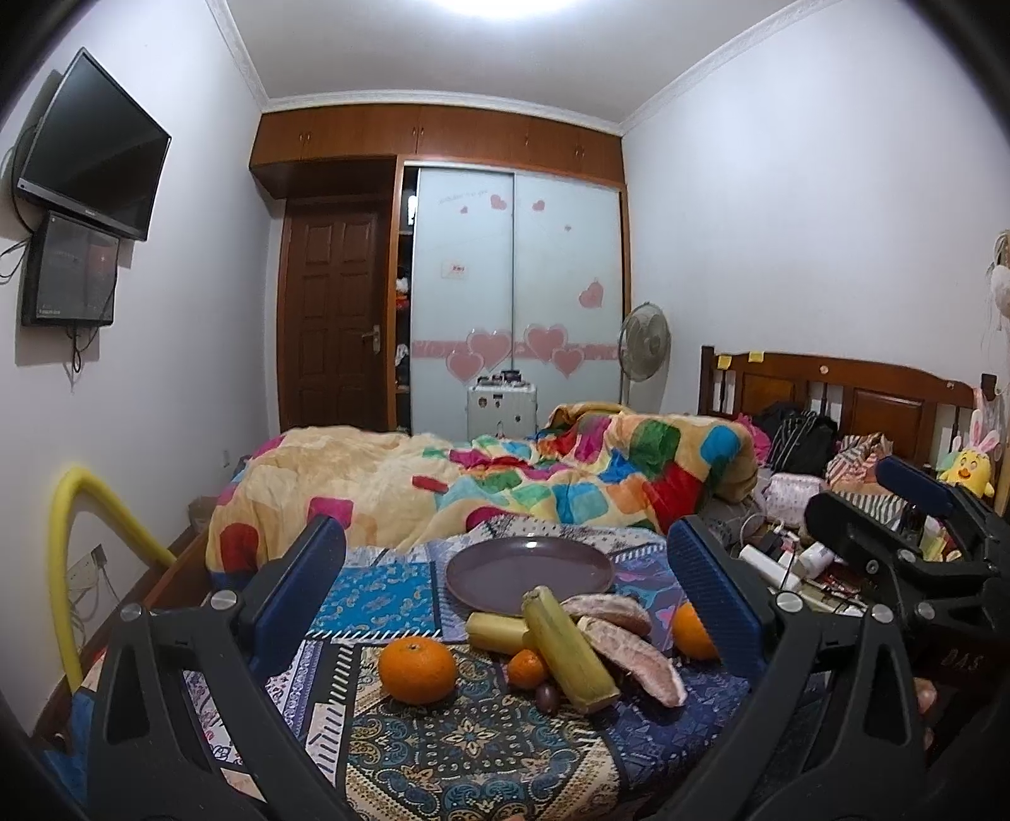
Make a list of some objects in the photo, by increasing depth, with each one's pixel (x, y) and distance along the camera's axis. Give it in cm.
1. orange fruit: [415, 671], 23.0 cm
2. sugarcane piece: [572, 663], 23.5 cm
3. orange fruit: [526, 669], 25.2 cm
4. orange fruit: [689, 634], 26.4 cm
5. sugarcane piece: [496, 633], 29.9 cm
6. dark round plate: [493, 576], 43.5 cm
7. colorful blanket: [603, 465], 104.3 cm
8. electric fan: [644, 339], 196.8 cm

